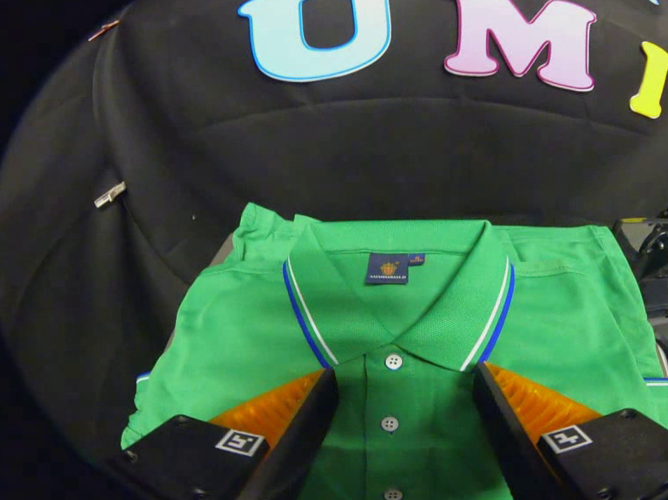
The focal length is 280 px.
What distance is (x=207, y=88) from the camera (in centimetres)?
48.8

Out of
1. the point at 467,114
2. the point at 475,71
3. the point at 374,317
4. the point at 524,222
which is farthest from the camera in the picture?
the point at 524,222

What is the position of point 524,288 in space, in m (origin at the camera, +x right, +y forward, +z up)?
(0.122, 0.152, -0.030)

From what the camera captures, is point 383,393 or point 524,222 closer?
point 383,393

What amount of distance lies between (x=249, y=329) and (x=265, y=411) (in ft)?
0.298

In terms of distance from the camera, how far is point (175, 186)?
68.3 centimetres

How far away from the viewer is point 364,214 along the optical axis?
2.453 ft

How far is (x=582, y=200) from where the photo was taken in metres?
0.566

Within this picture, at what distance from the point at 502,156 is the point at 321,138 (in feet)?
1.411

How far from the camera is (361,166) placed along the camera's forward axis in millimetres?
642

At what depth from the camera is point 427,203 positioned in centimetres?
69.2

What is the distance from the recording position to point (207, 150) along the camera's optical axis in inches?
24.82

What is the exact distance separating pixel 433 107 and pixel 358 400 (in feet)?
2.009

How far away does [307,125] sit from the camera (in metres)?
0.575

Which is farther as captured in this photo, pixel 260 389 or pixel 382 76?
pixel 382 76

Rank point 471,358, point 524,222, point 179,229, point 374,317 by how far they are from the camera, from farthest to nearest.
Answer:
point 179,229 → point 524,222 → point 374,317 → point 471,358

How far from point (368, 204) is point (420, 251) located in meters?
0.546

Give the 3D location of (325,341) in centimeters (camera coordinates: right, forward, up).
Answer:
(-0.7, 15.8, -6.1)

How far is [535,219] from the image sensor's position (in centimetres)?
66.0

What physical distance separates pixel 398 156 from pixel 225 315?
559 millimetres

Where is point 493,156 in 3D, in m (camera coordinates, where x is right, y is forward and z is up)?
(0.364, 0.557, 0.264)

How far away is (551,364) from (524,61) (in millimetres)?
654
